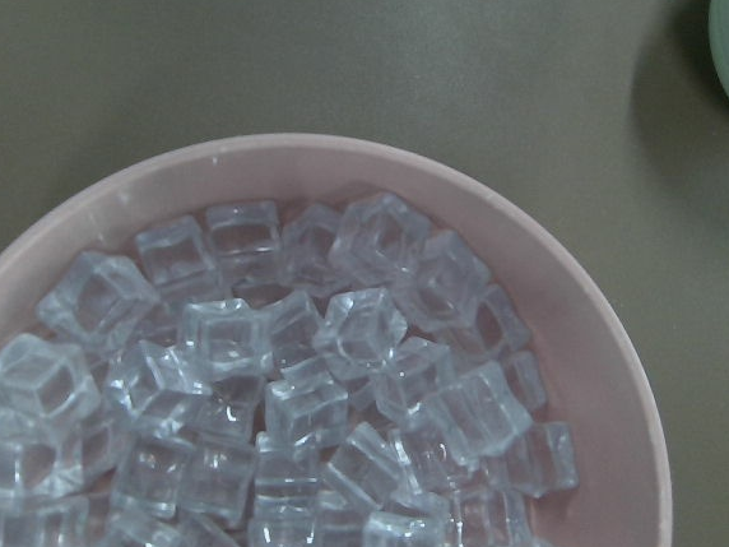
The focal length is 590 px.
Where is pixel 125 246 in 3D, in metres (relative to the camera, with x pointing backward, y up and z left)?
(-0.174, 0.008, 0.071)

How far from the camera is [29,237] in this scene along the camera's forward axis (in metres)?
0.143

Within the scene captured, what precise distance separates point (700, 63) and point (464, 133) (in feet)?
0.381

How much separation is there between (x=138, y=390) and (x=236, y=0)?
0.549 feet

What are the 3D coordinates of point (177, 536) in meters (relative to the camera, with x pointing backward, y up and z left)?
(-0.183, -0.081, 0.058)

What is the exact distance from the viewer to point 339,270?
18.9 cm

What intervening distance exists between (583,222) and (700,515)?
5.55 inches

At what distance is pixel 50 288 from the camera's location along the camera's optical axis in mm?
163

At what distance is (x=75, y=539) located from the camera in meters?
0.173

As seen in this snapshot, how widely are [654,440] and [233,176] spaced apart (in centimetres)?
13.6

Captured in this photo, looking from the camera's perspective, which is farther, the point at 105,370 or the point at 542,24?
the point at 542,24

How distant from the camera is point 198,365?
0.610ft

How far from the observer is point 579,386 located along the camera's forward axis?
0.594ft

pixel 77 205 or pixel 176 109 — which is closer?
pixel 77 205

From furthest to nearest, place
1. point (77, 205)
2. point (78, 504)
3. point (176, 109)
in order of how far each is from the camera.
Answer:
1. point (176, 109)
2. point (78, 504)
3. point (77, 205)

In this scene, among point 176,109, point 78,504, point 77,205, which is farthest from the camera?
point 176,109

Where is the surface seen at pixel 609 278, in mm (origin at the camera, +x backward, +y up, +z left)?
(-263, -2, -109)

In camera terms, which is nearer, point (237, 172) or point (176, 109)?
point (237, 172)

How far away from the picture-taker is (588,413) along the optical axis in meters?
0.181

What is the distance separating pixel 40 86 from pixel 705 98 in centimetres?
29.1

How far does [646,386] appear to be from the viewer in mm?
162

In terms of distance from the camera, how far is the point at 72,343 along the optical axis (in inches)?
6.64

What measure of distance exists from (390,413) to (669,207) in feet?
0.552
